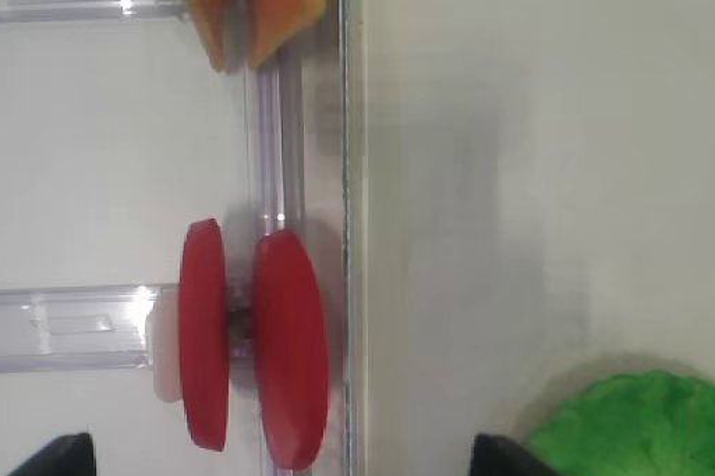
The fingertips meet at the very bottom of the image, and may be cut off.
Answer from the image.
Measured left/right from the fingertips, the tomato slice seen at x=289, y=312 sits 0.4 cm to the right.
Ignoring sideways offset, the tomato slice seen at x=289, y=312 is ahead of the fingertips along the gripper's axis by 9.1 cm.
